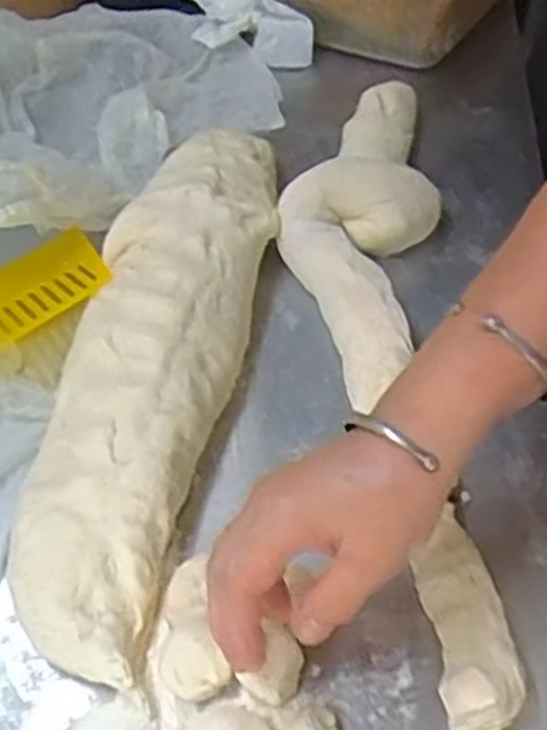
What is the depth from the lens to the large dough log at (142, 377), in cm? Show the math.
Opposite edges: (230, 130), (54, 666)
Real size across the view ≈ 35.7 cm
Apparent size = √((230 − 54)² + (666 − 130)²) = 564 px
Focal length ≈ 870 px
Distance = focal length × real size / apparent size = 870 × 35.7 / 564 = 55.1 cm
